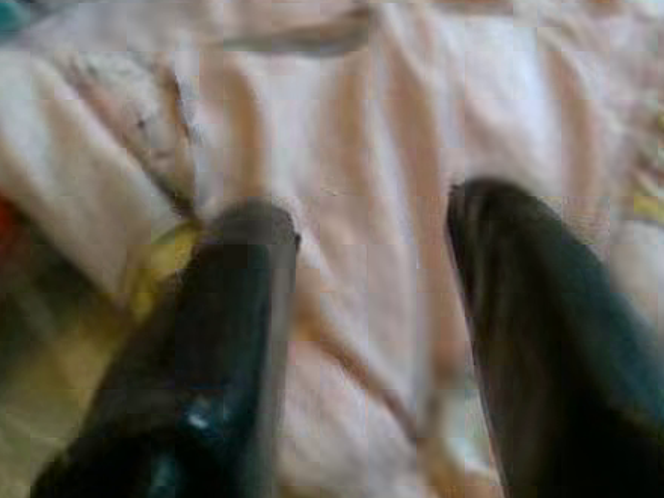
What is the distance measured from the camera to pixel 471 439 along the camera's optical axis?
25.8 centimetres

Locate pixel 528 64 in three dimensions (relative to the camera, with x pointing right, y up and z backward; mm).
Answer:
(111, 105, -338)

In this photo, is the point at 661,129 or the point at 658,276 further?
the point at 661,129

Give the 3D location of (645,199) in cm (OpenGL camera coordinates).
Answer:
(15.7, 2.5, -29.4)

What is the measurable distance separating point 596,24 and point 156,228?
1.164ft

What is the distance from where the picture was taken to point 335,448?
0.24m

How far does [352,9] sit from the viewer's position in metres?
0.42

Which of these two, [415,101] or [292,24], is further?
[292,24]

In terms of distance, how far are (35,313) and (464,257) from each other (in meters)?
0.24

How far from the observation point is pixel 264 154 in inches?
10.08

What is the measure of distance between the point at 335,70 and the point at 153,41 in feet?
0.50

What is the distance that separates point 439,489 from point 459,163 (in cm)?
14.4

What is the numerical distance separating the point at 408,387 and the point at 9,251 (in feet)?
0.56

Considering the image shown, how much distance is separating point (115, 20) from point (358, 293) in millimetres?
261

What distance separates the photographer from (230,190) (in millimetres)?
241

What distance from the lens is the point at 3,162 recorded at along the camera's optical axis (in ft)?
0.75

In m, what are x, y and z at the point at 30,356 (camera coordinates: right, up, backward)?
(-0.137, -0.049, -0.279)

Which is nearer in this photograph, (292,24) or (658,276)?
(658,276)

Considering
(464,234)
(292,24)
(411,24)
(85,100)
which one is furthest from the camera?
(292,24)

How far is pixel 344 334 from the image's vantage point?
0.25 meters

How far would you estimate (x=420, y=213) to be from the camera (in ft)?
0.87

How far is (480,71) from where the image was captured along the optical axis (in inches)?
12.21

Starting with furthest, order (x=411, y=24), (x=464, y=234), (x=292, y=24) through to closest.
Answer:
(x=292, y=24) → (x=411, y=24) → (x=464, y=234)
